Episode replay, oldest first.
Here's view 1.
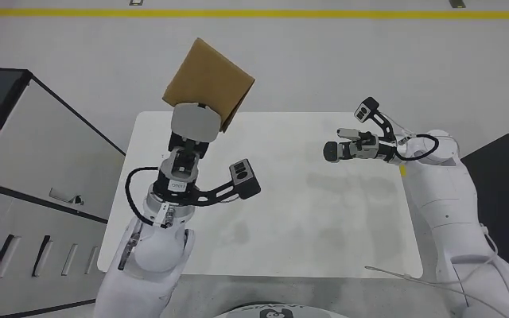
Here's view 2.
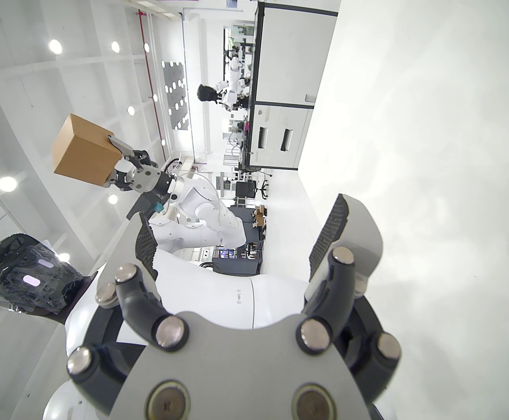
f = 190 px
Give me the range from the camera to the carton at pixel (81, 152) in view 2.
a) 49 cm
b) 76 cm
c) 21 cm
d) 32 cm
d
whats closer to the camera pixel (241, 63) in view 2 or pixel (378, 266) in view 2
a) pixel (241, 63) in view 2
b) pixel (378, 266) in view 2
b
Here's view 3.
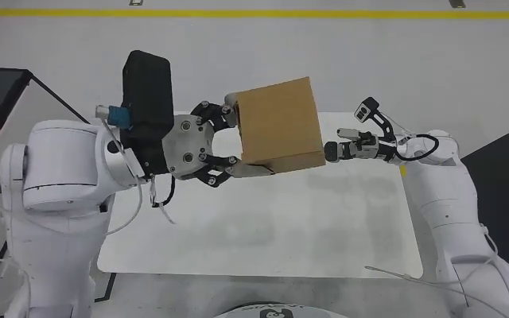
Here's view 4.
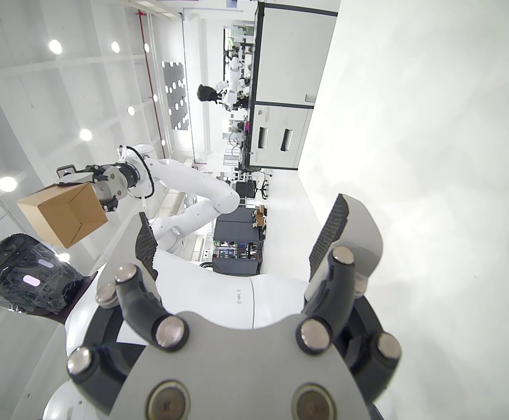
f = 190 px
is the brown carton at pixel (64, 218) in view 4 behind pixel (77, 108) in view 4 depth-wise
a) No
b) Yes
a
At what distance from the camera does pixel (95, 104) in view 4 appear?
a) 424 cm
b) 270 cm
a
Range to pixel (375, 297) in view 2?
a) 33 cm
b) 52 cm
a
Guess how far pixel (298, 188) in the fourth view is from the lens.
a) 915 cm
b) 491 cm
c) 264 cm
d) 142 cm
c
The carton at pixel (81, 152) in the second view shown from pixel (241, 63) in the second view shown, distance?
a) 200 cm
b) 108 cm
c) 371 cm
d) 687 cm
a
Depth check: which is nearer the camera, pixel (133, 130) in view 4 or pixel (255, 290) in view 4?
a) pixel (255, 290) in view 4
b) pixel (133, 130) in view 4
a
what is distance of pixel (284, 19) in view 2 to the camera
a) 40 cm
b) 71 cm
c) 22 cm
b
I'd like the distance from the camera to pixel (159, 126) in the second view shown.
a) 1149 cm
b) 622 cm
b
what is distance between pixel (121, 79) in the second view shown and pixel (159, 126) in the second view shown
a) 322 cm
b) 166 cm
b
